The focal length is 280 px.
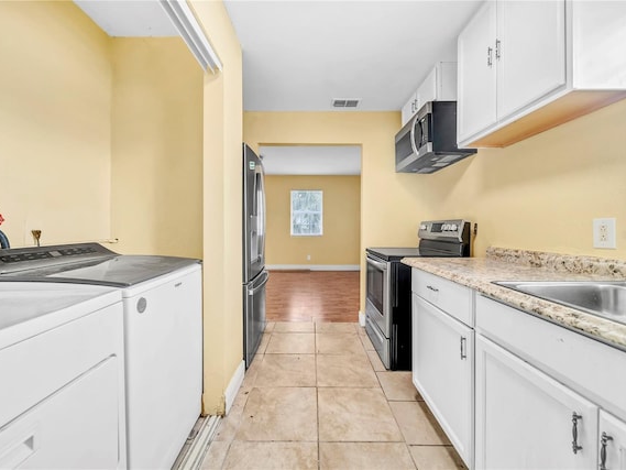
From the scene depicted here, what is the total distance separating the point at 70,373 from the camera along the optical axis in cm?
72

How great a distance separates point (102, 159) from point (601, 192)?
109 inches

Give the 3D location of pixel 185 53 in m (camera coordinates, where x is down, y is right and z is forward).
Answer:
(-1.27, -0.89, 1.93)

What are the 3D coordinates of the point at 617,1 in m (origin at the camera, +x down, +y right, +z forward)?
(-0.86, 1.12, 1.03)

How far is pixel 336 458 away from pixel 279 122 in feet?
9.80

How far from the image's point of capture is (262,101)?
2.88 m

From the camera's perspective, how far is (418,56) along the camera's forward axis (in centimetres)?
214

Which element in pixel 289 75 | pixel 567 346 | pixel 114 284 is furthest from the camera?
pixel 289 75

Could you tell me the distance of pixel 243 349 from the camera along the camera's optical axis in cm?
212

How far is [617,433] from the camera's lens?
0.60 metres

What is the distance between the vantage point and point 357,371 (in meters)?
2.18

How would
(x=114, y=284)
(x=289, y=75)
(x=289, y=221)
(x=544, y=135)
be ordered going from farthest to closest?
(x=289, y=221)
(x=289, y=75)
(x=544, y=135)
(x=114, y=284)

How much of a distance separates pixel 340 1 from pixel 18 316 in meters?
2.00

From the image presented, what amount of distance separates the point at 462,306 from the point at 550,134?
42.1 inches

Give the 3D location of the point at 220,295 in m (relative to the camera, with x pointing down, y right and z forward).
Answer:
(0.36, -0.54, 1.63)

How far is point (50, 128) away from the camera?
58.4 inches

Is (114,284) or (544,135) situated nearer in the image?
(114,284)

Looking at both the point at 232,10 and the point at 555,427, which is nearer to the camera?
the point at 555,427

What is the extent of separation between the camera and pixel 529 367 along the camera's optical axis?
0.85m

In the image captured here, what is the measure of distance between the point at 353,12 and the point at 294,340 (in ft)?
8.76

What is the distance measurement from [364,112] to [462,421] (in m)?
2.92

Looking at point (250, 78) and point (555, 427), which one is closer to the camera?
point (555, 427)

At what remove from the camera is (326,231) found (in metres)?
7.45
